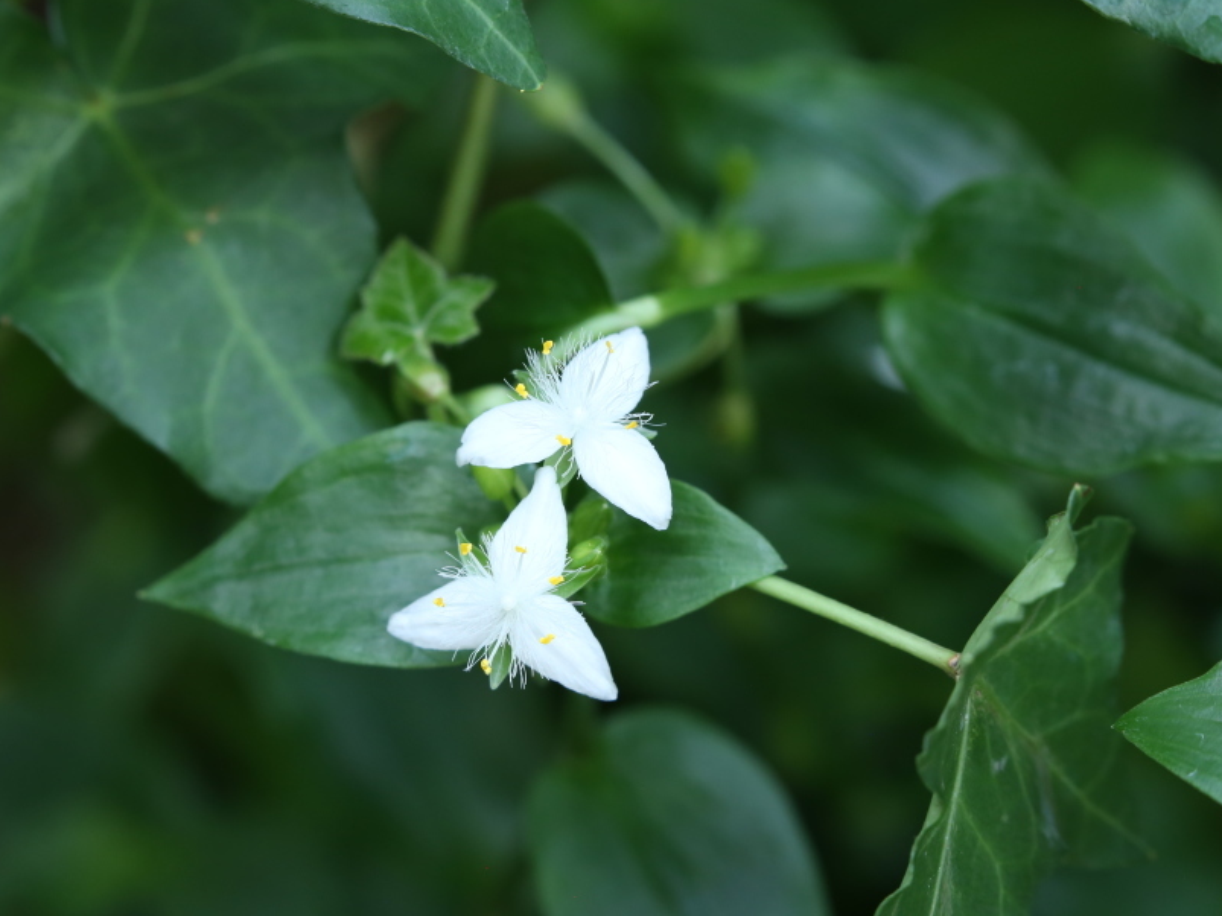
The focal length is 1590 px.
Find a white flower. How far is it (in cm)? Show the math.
Position in the image: (515, 601)
Endpoints: (467, 545), (598, 697)
Apparent span = √((598 − 467)² + (697 − 545)²) = 201 px
True span ≈ 1.3 cm
Distance = focal length × true span ÷ apparent span = 1590 × 1.3 ÷ 201 = 10.3 cm
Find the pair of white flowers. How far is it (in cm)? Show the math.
Position in the image: (539, 519)
Endpoints: (487, 673), (627, 329)
Apparent span = √((627 − 487)² + (673 − 329)²) = 371 px
True span ≈ 2.5 cm
Distance = focal length × true span ÷ apparent span = 1590 × 2.5 ÷ 371 = 10.7 cm
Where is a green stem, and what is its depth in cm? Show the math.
Position in the image: (738, 292)
Endpoints: (568, 329), (904, 263)
Apparent span = √((904 − 568)² + (329 − 263)²) = 342 px
True span ≈ 2.8 cm
Distance = focal length × true span ÷ apparent span = 1590 × 2.8 ÷ 342 = 13.0 cm
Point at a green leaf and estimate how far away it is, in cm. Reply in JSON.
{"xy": [1078, 347], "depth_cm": 13.4}
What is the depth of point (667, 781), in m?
0.149
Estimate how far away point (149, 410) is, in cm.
12.3
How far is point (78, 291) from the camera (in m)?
0.127
